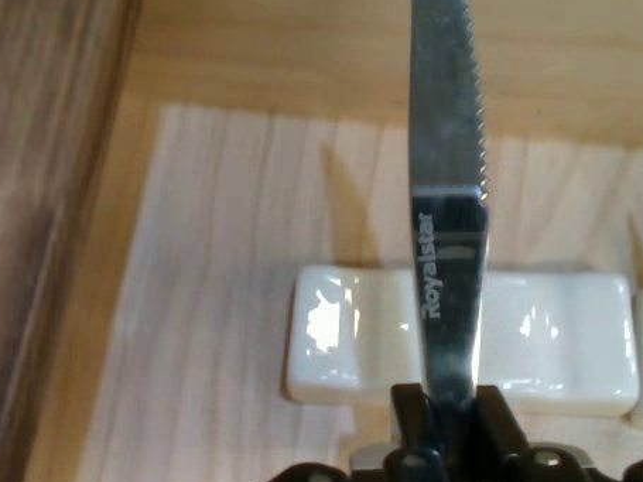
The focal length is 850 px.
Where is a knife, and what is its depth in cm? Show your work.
Location: (450, 215)
Edge pixels: (412, 206), (484, 203)
Span in the image = sqrt((484 - 412)**2 + (206 - 203)**2) = 72 px
Physical span ~ 1.3 cm
Distance from the camera = focal length * physical span / span in the image = 850 * 1.3 / 72 = 15.3 cm
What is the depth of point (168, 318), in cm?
29.5
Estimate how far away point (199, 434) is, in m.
0.28
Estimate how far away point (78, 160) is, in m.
0.20
